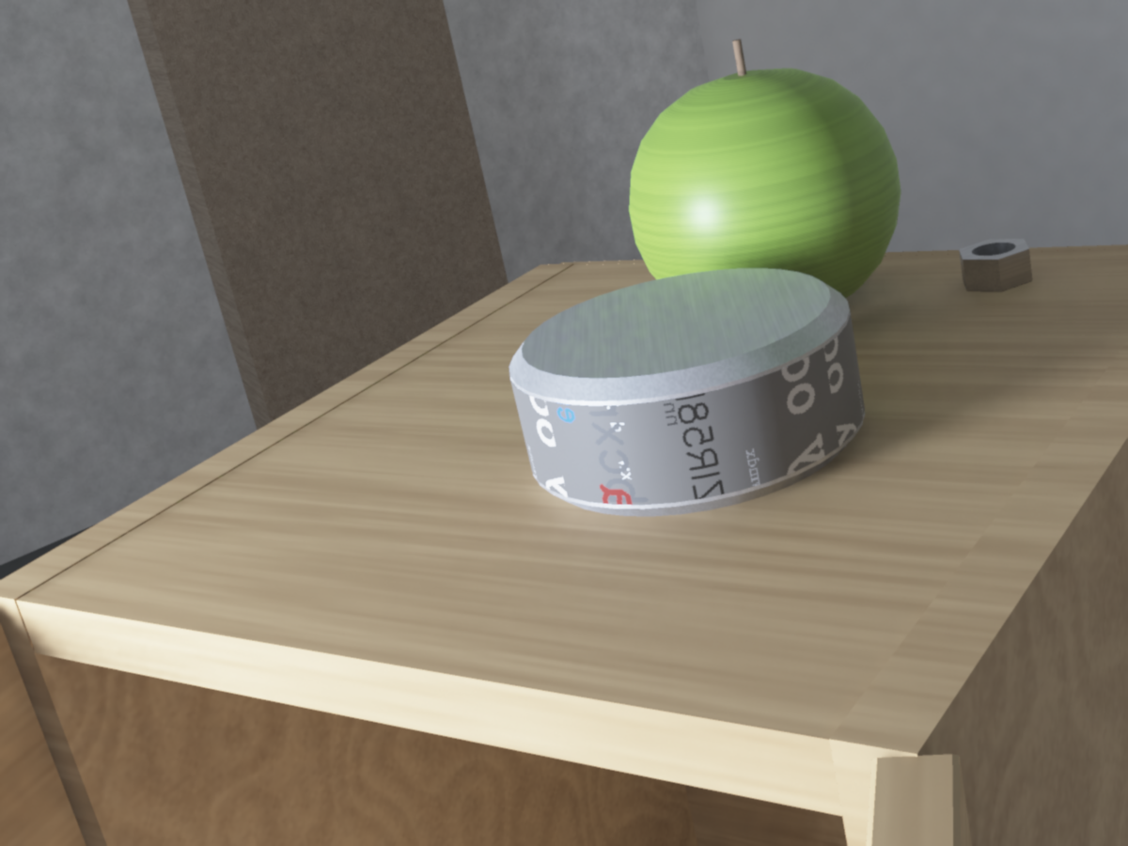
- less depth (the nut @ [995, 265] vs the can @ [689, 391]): the can
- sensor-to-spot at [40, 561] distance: 40.9 cm
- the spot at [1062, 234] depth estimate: 420.6 cm
